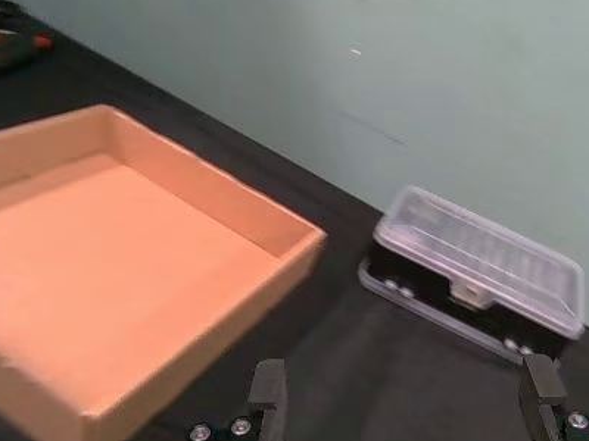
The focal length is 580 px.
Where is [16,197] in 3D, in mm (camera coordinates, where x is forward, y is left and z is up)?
(401, 181, 16)

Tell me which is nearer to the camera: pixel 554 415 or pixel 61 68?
pixel 554 415

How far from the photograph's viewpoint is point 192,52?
2.974 feet

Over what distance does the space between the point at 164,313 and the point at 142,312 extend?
0.01 meters

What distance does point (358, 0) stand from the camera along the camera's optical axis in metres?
0.73

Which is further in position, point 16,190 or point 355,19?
point 355,19

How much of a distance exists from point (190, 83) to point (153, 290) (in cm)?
62.4

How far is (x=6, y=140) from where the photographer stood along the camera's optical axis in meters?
0.39

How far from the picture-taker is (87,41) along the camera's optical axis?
3.338ft

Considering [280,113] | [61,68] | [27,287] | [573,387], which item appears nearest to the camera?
[27,287]

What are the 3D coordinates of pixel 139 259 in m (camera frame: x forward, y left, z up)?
(0.387, 0.098, -0.024)

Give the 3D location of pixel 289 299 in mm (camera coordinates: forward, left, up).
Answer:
(398, 2, -53)

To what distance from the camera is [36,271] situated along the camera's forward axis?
1.168 ft

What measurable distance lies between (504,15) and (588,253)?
31.4cm

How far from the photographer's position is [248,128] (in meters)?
0.91

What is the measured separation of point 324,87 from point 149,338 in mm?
546

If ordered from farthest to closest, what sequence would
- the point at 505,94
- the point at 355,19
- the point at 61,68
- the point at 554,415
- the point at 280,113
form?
the point at 280,113 → the point at 355,19 → the point at 505,94 → the point at 61,68 → the point at 554,415

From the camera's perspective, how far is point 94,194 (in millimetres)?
428

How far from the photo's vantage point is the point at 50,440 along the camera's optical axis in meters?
0.27

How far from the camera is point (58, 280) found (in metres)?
0.35

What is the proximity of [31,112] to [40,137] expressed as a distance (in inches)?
3.81

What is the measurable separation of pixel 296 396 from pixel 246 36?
0.63 metres
